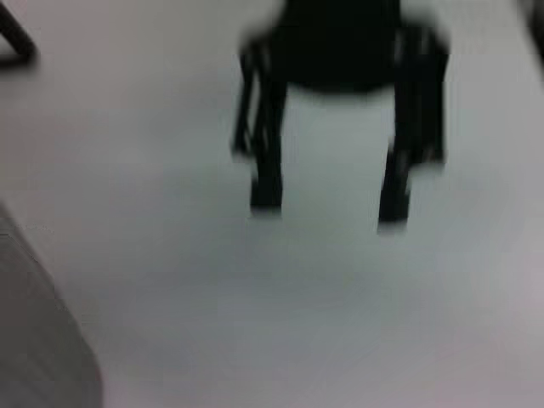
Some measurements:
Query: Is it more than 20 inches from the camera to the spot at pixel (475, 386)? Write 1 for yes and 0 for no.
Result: 0
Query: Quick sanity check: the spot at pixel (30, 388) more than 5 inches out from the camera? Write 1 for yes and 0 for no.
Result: 1
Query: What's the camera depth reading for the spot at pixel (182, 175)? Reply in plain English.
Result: Roughly 14.0 inches.
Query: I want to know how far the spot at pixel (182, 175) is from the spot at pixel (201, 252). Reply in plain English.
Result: Around 2.3 inches.
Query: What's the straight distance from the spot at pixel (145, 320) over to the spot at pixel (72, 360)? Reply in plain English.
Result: Straight line: 2.8 inches.
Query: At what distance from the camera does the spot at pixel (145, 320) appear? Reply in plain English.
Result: 12.1 inches from the camera.
